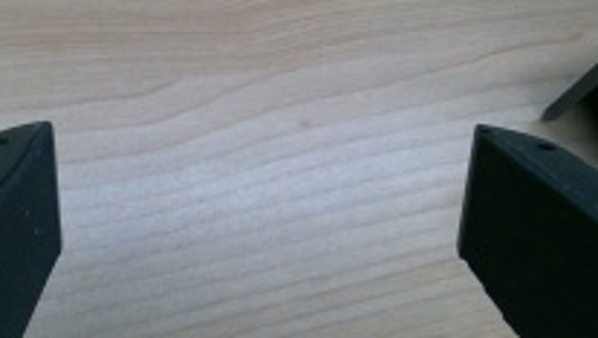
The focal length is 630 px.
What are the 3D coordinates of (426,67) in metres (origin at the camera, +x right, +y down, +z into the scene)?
(0.042, -0.035, 0.220)

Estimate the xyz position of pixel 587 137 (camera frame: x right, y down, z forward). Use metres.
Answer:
(0.095, -0.011, 0.225)

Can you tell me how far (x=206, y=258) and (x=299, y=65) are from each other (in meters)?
0.07

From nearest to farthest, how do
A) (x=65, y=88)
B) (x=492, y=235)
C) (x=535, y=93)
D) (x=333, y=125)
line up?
(x=492, y=235) → (x=65, y=88) → (x=333, y=125) → (x=535, y=93)

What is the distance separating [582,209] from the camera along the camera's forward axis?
77mm

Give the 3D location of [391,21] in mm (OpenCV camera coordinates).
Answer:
(32, -52, 225)

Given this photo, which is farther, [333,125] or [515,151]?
[333,125]

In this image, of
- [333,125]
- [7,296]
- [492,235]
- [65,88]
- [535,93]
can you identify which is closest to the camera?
[7,296]

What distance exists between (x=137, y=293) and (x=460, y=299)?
0.292 feet

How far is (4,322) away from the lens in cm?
7.1

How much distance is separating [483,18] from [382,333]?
12.8 cm

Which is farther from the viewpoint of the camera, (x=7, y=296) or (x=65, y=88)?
(x=65, y=88)

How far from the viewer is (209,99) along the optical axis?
0.19 metres

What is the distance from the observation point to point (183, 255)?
0.540 feet

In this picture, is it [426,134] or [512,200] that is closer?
[512,200]

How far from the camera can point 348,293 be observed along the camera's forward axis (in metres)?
0.17

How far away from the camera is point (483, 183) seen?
94mm

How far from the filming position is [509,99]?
0.23 metres

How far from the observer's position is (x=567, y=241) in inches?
3.13

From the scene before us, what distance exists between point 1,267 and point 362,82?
0.506 ft

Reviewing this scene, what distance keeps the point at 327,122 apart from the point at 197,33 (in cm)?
5.0

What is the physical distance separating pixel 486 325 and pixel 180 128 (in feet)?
0.33

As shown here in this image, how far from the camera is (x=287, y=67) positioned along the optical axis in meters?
0.20
